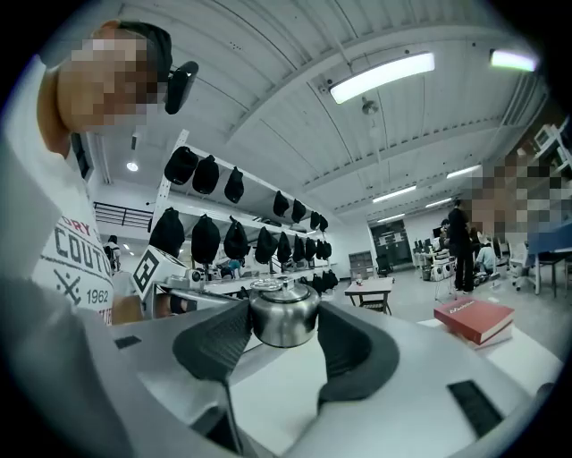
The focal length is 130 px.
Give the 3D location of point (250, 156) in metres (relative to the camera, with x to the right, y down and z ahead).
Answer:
(-0.572, -1.308, 2.055)

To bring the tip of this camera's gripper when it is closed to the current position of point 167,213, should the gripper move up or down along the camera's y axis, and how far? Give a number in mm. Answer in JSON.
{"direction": "up", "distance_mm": 149}

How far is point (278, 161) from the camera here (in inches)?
88.65

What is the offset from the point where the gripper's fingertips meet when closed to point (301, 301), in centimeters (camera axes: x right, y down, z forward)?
(1.8, -0.8, -2.1)

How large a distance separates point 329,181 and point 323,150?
0.710 metres

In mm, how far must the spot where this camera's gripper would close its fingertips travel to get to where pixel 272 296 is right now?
23

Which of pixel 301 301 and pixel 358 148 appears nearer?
pixel 301 301

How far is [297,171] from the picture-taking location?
2577 millimetres

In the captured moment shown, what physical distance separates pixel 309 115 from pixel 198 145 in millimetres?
1636

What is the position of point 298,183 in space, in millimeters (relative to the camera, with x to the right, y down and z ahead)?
(328, -1173, 2991)

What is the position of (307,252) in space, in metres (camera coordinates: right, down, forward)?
(0.243, 0.197, 1.456)

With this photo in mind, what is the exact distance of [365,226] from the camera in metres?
4.500

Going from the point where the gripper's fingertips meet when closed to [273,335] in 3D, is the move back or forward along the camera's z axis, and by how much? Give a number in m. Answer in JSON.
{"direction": "back", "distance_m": 0.026}

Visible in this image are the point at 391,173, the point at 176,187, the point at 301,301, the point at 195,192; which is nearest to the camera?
the point at 301,301

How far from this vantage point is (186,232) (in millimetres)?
837

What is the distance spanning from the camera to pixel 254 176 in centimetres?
109.3

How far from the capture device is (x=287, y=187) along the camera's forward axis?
3.081 meters

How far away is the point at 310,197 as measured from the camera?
11.620ft

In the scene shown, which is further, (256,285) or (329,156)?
(329,156)

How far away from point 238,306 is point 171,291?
125 millimetres

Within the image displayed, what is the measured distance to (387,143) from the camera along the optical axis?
71.64 inches

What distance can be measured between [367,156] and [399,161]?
0.932m

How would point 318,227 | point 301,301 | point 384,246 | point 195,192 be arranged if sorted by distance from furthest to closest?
1. point 384,246
2. point 318,227
3. point 195,192
4. point 301,301

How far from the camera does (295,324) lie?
80mm

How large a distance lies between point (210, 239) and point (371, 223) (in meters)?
5.764

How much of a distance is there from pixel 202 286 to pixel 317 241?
1.631 m

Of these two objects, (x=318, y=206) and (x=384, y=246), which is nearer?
(x=318, y=206)
